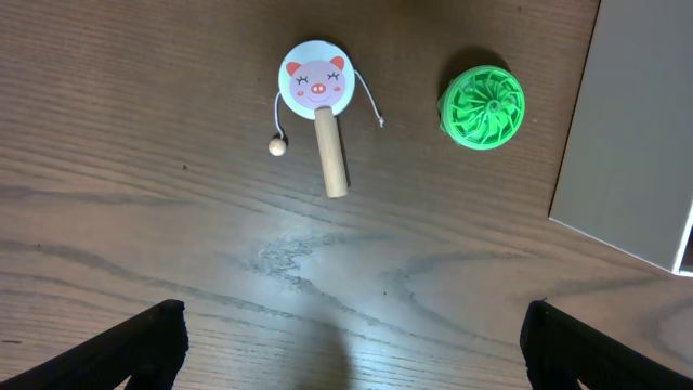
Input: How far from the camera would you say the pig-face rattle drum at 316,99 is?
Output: I'd estimate 22.9 cm.
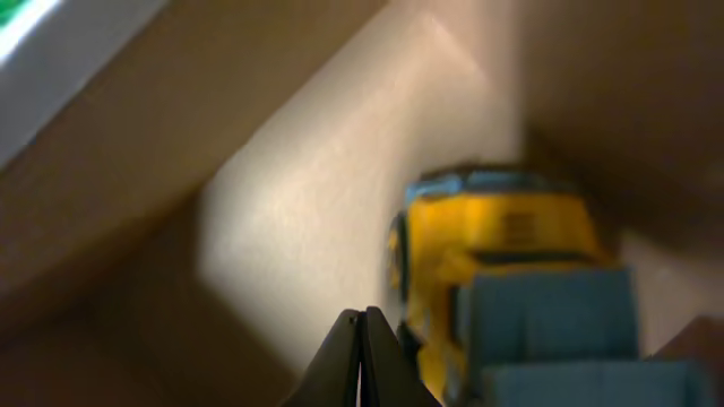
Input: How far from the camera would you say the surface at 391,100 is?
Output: I'd estimate 14.6 cm.
